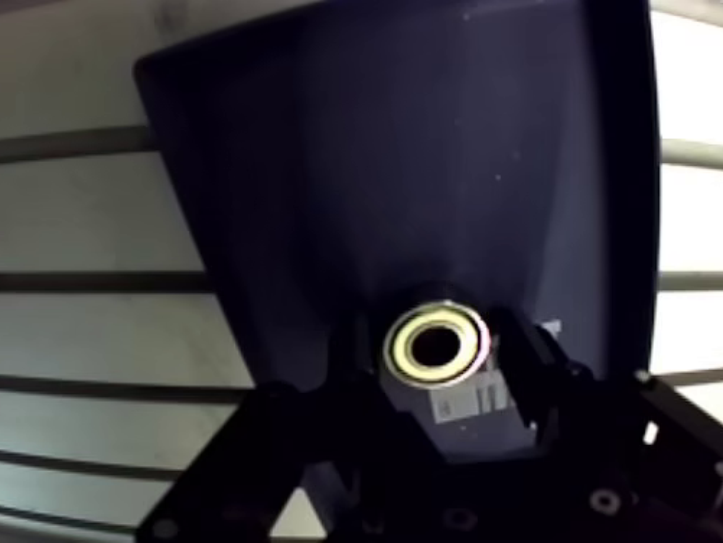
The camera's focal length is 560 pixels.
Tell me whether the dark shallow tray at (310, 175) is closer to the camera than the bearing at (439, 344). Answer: Yes
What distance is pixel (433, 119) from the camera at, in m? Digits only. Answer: 0.150
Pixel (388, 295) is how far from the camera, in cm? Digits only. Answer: 17.6
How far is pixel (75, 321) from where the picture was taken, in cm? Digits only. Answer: 18.4
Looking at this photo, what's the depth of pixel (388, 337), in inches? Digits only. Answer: 6.8
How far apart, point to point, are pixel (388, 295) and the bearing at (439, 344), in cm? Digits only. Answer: 2.4
